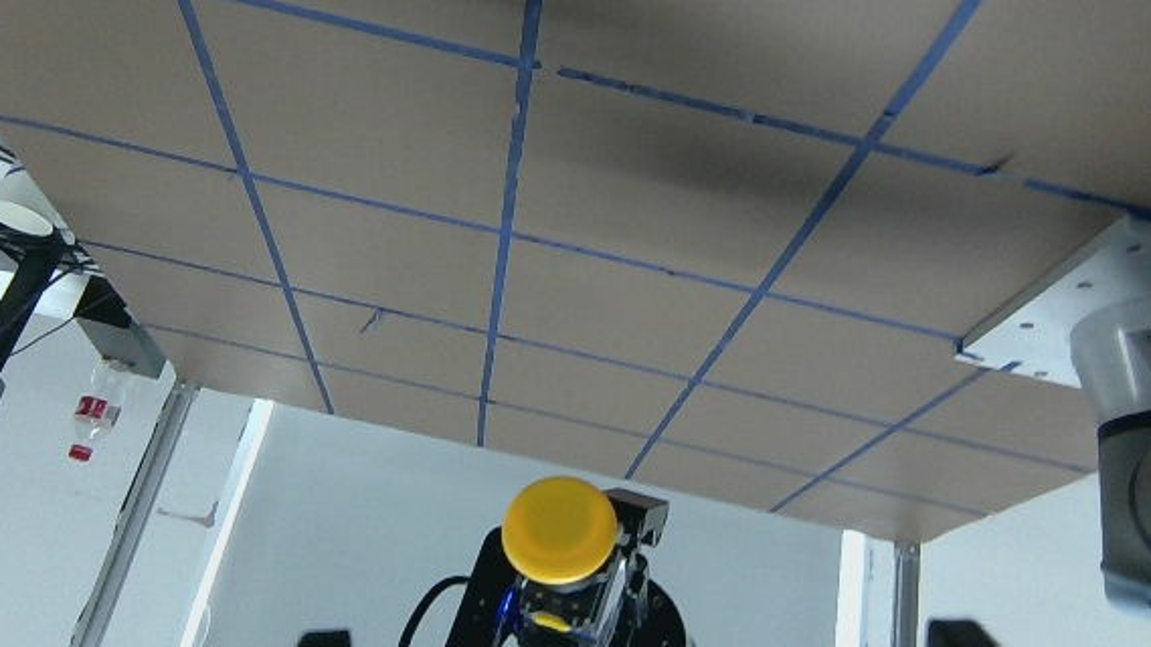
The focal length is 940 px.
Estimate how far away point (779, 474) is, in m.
1.33
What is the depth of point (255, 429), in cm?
252.1
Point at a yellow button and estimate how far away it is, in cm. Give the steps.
Position in the image: (557, 528)
Edge pixels: (502, 530), (615, 530)
Size in pixels = 615 - 502 = 113 px
Actual size: about 5.1 cm
Distance = focal length * actual size / size in pixels = 940 * 5.1 / 113 = 42.4 cm
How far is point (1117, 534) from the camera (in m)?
0.65
